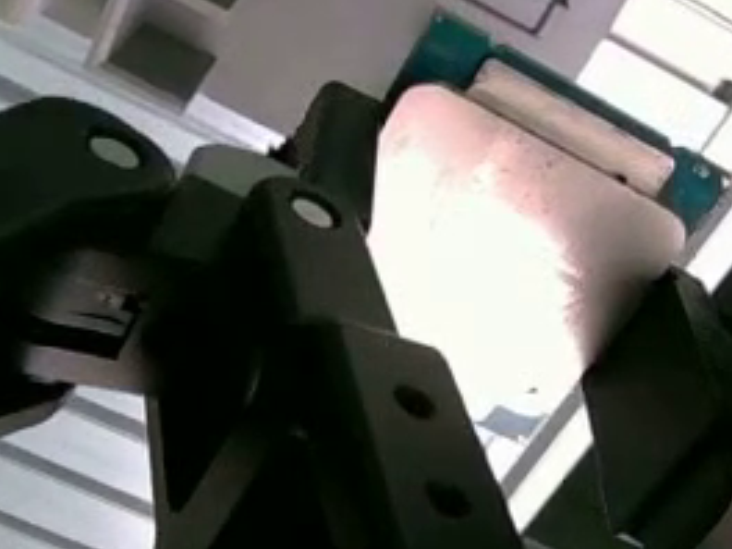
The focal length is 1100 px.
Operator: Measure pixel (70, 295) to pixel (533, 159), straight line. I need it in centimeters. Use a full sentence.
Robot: In the real scene, pixel (70, 295) and pixel (533, 159) are separated by 6.3 centimetres, point to point.
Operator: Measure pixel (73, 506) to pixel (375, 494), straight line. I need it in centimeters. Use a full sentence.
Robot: In the real scene, pixel (73, 506) and pixel (375, 494) are separated by 43.7 centimetres, point to point.
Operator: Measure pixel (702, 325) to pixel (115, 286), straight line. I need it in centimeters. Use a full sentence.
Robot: In the real scene, pixel (702, 325) and pixel (115, 286) are separated by 7.6 centimetres, point to point.
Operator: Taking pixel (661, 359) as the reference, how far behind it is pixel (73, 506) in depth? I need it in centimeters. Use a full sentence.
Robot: With pixel (661, 359) set to zero depth, pixel (73, 506) sits at 34.3 centimetres.
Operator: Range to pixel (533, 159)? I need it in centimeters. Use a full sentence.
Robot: Pixel (533, 159) lies at roughly 14.1 centimetres from the camera.
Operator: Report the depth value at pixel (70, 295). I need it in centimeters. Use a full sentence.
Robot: In camera coordinates, pixel (70, 295) has a depth of 10.7 centimetres.
